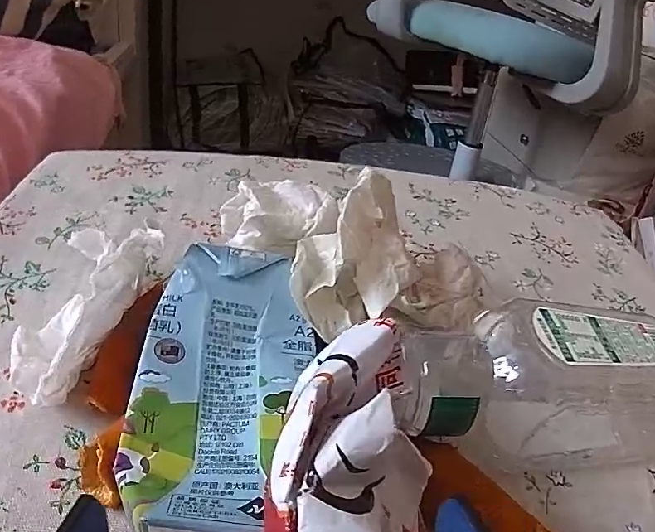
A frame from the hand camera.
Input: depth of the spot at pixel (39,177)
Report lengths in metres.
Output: about 0.326 metres
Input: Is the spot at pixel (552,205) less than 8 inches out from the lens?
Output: no
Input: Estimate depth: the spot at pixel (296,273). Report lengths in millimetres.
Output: about 199 millimetres
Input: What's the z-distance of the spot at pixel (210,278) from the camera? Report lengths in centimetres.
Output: about 19.4 centimetres
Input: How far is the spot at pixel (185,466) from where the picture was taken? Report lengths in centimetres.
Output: about 13.5 centimetres
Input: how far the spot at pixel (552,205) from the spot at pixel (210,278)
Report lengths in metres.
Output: about 0.327 metres
